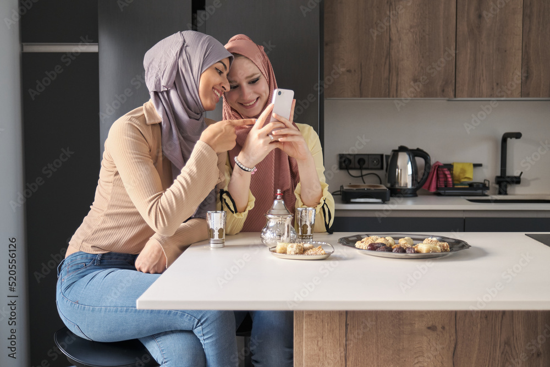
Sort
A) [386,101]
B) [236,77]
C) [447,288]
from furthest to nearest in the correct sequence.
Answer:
1. [386,101]
2. [236,77]
3. [447,288]

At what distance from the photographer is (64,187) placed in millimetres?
2225

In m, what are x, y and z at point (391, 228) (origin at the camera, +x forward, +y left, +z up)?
(2.40, -0.60, -0.23)

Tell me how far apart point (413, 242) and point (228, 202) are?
0.57 m

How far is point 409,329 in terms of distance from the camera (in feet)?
3.37

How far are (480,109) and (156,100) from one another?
219cm

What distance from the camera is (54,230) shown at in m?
2.22

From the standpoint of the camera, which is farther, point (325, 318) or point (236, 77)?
point (236, 77)

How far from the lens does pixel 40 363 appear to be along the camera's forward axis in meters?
2.20

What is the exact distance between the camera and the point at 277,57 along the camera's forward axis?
6.93 feet

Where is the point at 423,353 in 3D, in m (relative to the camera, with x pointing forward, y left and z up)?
(1.04, -0.33, -0.38)

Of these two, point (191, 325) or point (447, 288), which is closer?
point (447, 288)

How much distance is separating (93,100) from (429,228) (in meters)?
1.78

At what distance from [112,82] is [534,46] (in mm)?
2216

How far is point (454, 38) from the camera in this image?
253cm

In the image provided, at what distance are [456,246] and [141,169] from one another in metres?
0.83

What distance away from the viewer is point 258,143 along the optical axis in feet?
4.42

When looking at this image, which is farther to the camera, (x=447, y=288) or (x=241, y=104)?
(x=241, y=104)

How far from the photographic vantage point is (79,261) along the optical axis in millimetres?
1281

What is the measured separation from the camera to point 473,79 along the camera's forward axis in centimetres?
255

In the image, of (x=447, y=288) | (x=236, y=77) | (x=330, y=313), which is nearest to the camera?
(x=447, y=288)

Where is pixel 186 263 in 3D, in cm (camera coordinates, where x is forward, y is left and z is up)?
(106, 20, -18)

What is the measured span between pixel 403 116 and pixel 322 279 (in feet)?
7.20
